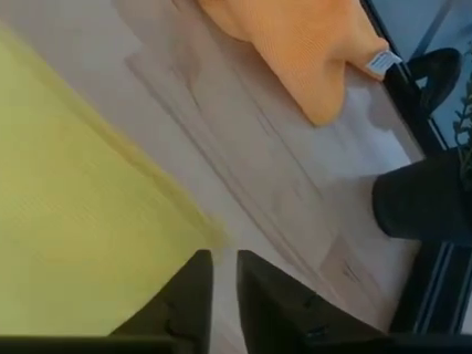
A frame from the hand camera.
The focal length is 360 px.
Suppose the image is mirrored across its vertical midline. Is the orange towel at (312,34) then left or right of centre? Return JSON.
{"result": "left"}

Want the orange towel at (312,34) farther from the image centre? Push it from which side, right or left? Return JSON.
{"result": "left"}

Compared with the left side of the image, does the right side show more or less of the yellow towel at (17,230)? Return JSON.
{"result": "less"}

